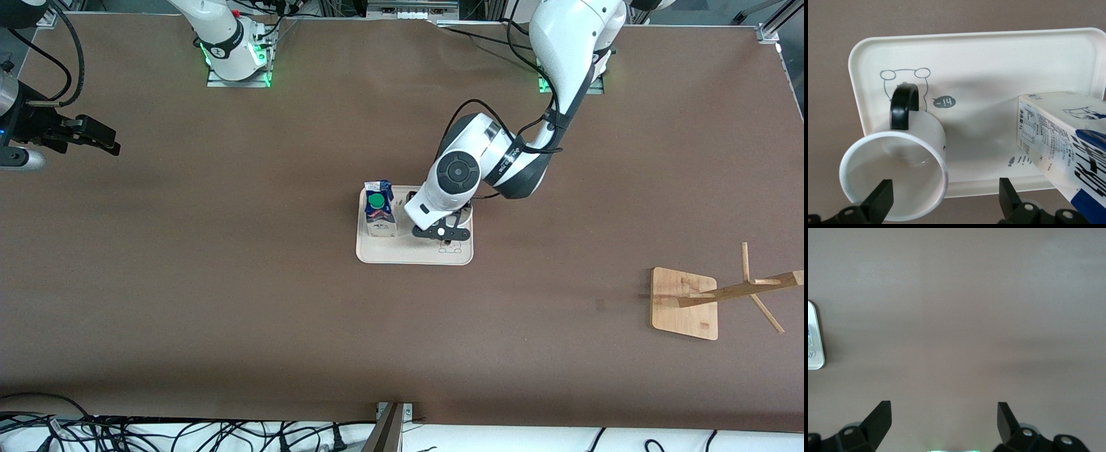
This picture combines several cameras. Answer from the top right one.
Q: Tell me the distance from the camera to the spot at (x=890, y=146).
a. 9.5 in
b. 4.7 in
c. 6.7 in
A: a.
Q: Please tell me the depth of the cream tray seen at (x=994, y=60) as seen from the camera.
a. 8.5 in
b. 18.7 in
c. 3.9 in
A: a.
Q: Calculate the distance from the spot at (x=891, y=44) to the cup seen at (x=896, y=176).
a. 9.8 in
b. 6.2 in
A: b.
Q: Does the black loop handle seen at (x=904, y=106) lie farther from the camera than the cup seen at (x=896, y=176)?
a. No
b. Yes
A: a.
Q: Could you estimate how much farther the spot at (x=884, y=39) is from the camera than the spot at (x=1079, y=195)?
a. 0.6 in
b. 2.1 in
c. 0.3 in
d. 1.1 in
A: b.
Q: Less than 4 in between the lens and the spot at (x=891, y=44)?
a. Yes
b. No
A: b.
